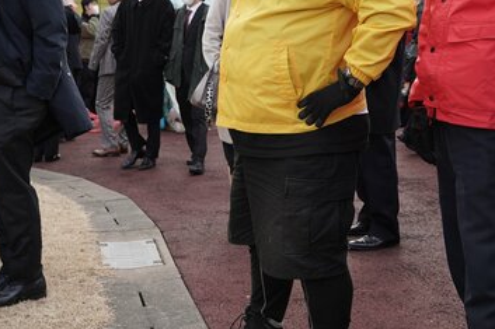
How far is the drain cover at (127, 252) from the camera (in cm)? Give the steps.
Opposite edges: (101, 257), (160, 253)
Real span ≈ 37.7 cm
Span in the image = sqrt((160 - 101)^2 + (257 - 253)^2) = 59 px
Focal length ≈ 780 px
Depth = focal length * real span / span in the image = 780 * 37.7 / 59 = 498.4 cm
